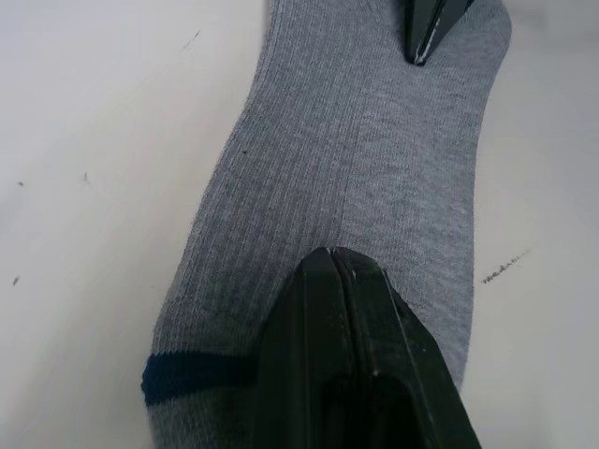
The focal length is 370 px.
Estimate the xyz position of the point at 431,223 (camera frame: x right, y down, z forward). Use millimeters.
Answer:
(38, 0, 105)

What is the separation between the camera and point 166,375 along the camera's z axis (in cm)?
7.4

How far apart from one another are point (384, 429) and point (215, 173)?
0.241 feet

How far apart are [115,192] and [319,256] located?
6.1 centimetres

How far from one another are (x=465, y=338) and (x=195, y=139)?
9.2 centimetres

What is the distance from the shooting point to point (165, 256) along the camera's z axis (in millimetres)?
92

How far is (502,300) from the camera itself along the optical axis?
9.7 cm

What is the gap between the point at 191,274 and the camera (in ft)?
0.28

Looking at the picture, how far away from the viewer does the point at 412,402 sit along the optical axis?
5.4 centimetres

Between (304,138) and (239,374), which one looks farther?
(304,138)

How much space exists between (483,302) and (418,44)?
0.09 m

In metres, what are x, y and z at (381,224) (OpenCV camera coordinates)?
(0.022, 0.000, 0.101)

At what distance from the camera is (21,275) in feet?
0.31

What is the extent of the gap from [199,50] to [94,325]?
94mm

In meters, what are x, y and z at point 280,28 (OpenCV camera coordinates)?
(-0.007, -0.066, 0.124)

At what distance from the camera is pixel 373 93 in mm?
120

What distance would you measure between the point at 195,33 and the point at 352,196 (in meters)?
0.08

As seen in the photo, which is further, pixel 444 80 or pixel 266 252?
pixel 444 80

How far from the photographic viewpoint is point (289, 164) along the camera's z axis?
10.3 cm

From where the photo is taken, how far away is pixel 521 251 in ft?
0.35

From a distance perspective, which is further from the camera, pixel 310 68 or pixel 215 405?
pixel 310 68
